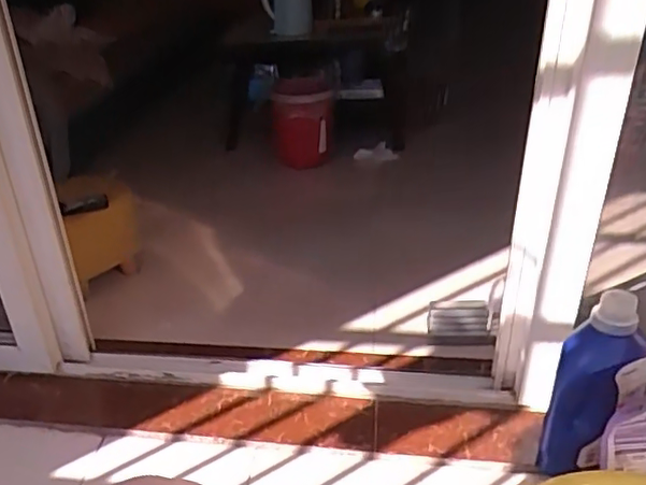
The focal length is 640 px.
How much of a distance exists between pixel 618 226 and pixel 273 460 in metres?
1.261

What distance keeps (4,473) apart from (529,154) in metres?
1.073

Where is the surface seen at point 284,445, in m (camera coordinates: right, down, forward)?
(-0.071, 0.375, 1.146)

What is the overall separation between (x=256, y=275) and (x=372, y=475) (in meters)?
0.779

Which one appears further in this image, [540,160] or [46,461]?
[46,461]

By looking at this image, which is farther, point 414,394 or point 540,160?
point 414,394

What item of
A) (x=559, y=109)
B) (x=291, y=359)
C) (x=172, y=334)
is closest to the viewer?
(x=559, y=109)

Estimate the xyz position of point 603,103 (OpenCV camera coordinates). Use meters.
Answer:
(0.373, -0.183, 0.917)

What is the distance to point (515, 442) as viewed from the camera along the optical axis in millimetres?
1152

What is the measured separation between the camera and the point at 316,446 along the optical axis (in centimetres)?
114.6

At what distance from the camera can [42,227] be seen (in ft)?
4.017

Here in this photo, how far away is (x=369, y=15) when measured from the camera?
217.1cm

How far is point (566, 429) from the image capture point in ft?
3.426

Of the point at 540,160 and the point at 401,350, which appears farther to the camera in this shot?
the point at 401,350

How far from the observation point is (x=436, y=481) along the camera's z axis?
1.079m

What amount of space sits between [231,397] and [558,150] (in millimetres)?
744

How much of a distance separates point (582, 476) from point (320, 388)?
20.05 inches

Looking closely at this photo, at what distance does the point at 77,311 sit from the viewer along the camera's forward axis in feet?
4.415

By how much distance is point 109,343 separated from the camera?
1.377 metres

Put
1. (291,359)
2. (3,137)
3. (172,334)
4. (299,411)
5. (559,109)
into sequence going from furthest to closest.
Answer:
(172,334) > (291,359) > (299,411) > (3,137) > (559,109)

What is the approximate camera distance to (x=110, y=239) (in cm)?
149.6

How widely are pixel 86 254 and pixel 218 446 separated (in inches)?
24.84

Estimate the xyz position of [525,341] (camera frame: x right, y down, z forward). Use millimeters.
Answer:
(358, 179, 1170)
